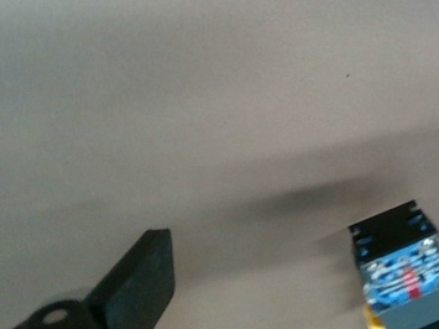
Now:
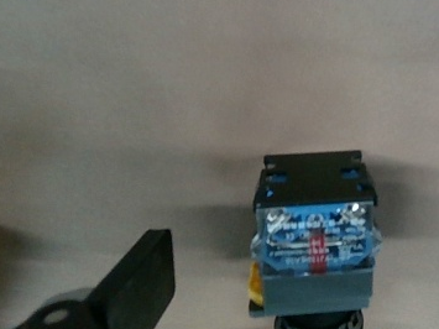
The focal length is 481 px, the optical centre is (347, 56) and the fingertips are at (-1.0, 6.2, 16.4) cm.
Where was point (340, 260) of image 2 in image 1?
[428, 283]
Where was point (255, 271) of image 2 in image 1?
[371, 311]
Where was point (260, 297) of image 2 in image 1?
out of view
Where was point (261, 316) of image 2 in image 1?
out of view
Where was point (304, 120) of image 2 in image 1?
[367, 192]
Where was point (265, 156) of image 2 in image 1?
[349, 226]
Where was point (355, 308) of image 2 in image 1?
out of view
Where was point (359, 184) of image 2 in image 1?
[422, 225]
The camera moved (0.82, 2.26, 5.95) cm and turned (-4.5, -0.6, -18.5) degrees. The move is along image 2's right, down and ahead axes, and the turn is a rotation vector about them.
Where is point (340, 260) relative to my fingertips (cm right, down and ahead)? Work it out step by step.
Match in image 1: (428, 283)
Lens distortion: small
Corrected for the turn = (428, 283) rotated by (4.5, 0.6, 18.5) degrees = (362, 253)
Parallax in x = 362 - 340 = 22 px
Pixels from centre = 362 - 347 = 15 px
Depth = (focal length × move right - pixels from centre × move ahead) / parallax = (481 × 0.82 - 15 × 5.95) / 22 = (394.42 - 89.25) / 22 = 305.17 / 22 = 13.9 cm
Right of the camera = (x - centre x) × depth / focal length = (340 - 347) × 13.9 / 481 = -0.2 cm
Down from the camera = (y - centre y) × depth / focal length = (260 - 56) × 13.9 / 481 = 5.9 cm
Offset = (right, down, depth) - fingertips = (-0.2, 5.9, 13.9) - (-1.0, 6.2, 16.4) = (0.8, -0.3, -2.5) cm
Would closing now pinch that exact spot? yes
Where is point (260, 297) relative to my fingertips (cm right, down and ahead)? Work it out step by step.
Match in image 1: out of view, so can't triangulate
Depth ≈ 14.7 cm
Right of the camera = (x - centre x) × depth / focal length = (260 - 347) × 14.7 / 481 = -2.7 cm
Down from the camera = (y - centre y) × depth / focal length = (297 - 56) × 14.7 / 481 = 7.4 cm
Offset = (right, down, depth) - fingertips = (-2.7, 7.4, 14.7) - (-1.0, 6.2, 16.4) = (-1.7, 1.2, -1.7) cm
Would closing now pinch that exact spot? maybe
